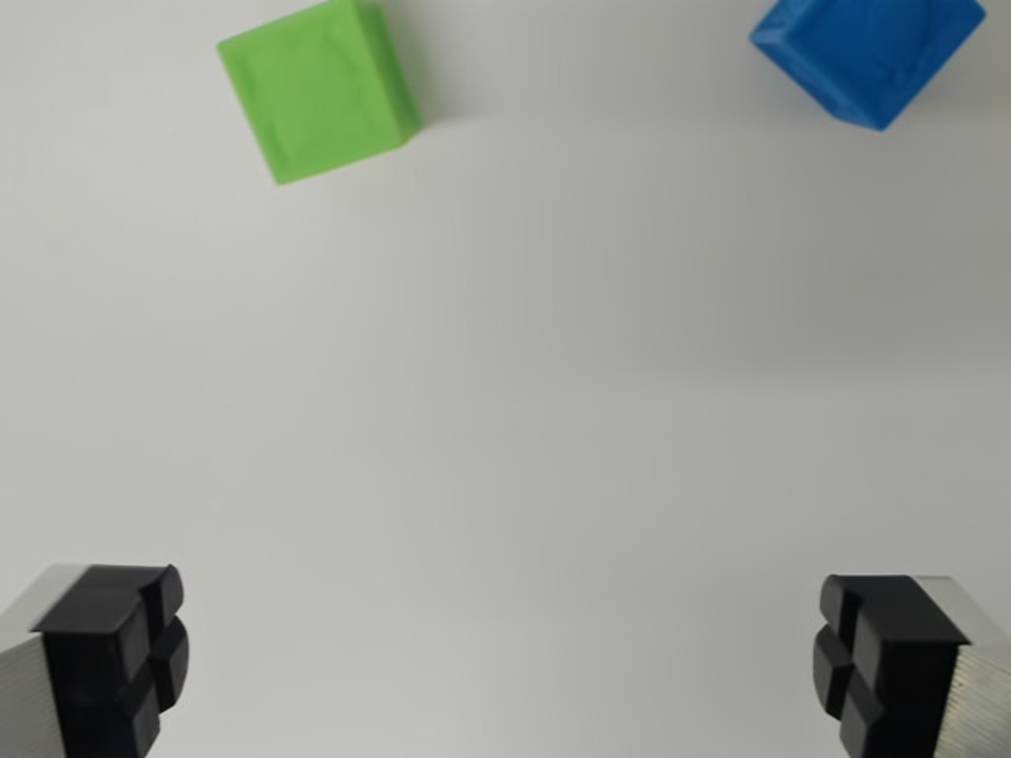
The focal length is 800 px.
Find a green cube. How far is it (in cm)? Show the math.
Position in the image: (318, 79)
Endpoints: (249, 116), (395, 61)
Apparent span = √((395 - 249)² + (116 - 61)²) = 156 px
Actual span ≈ 6.3 cm
Distance = focal length · actual span / apparent span = 800 · 6.3 / 156 = 32.3 cm
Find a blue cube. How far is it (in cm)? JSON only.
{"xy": [864, 56], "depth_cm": 29.1}
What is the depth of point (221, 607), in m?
0.454
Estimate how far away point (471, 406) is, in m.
0.404
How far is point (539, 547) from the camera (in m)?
0.435
